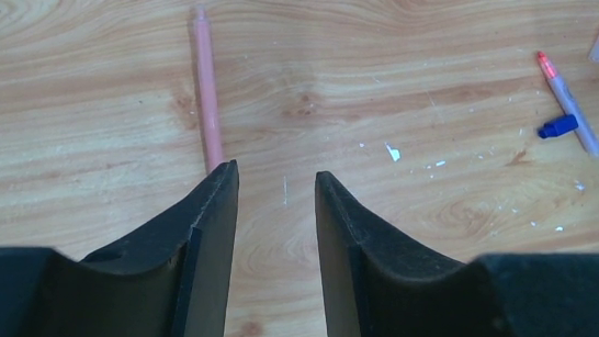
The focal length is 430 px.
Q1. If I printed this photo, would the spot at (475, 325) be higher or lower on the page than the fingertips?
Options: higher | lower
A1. lower

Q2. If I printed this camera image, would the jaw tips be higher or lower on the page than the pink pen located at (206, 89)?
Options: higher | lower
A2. lower

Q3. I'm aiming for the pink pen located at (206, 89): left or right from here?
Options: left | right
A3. left

